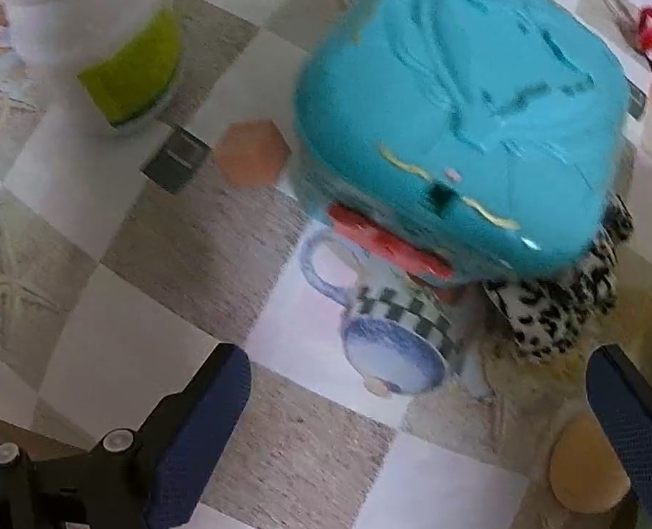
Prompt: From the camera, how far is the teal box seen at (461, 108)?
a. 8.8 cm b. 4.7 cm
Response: a

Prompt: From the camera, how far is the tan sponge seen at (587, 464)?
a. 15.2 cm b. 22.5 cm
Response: a

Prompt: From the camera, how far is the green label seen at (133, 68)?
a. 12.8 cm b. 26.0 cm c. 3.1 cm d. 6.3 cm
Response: a

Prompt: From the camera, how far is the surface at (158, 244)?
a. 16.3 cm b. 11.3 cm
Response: a

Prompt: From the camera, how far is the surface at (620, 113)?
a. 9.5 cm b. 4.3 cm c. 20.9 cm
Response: a

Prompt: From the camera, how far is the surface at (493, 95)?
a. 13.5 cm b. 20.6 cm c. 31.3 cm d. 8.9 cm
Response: d

